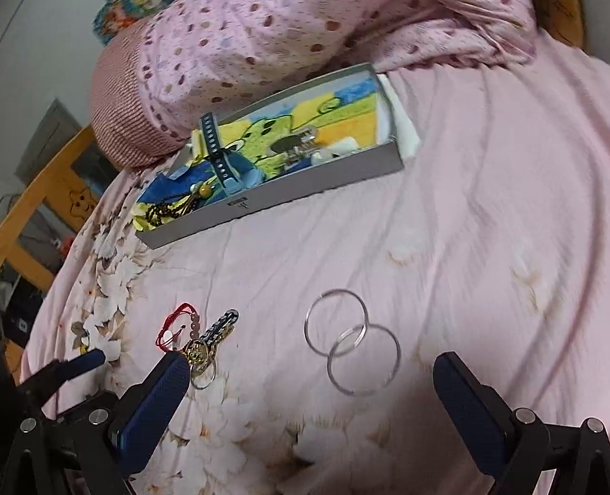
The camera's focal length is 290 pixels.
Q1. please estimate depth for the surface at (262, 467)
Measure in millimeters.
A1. It's about 137 mm away.

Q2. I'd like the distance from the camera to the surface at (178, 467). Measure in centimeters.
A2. The surface at (178, 467) sits about 15.4 cm away.

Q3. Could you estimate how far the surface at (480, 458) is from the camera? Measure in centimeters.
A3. About 5.8 cm.

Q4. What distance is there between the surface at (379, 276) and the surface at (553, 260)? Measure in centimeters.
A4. About 11.4 cm.

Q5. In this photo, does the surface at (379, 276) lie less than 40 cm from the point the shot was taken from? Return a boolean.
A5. true

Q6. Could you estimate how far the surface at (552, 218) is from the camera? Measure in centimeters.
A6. Looks like 13.6 cm.

